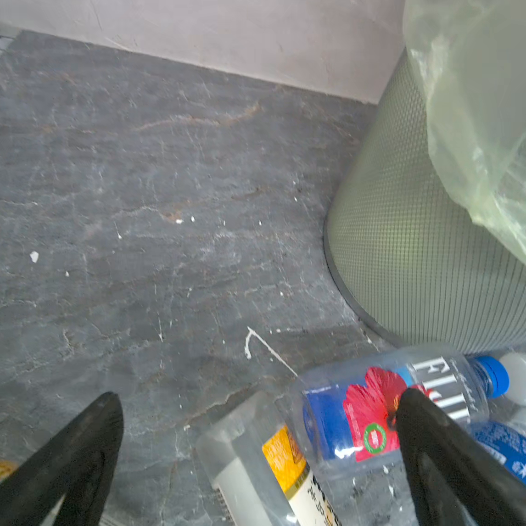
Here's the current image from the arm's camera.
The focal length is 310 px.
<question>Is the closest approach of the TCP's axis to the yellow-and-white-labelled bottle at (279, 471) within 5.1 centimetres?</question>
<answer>no</answer>
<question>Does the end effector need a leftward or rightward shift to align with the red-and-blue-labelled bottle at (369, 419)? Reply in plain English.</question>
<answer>For alignment with the red-and-blue-labelled bottle at (369, 419), the direction of travel is right.</answer>
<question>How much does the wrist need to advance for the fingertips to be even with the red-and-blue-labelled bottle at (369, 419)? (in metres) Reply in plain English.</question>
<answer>The axial distance from the jaws to the red-and-blue-labelled bottle at (369, 419) is 0.065 metres.</answer>
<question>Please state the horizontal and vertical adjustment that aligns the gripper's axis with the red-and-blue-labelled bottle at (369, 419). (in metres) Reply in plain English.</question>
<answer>Aligning the claw with the red-and-blue-labelled bottle at (369, 419) in the gripper's frame takes 0.069 metres to the right and 0.097 metres down.</answer>
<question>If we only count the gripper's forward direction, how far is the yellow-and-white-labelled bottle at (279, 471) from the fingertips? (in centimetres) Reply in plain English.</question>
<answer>The approach depth from the fingertips to the yellow-and-white-labelled bottle at (279, 471) is about 4.3 centimetres.</answer>
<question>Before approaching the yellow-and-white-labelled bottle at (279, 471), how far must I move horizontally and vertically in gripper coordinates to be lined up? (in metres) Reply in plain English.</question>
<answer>Aligning the claw with the yellow-and-white-labelled bottle at (279, 471) in the gripper's frame takes 0.011 metres to the right and 0.110 metres down.</answer>
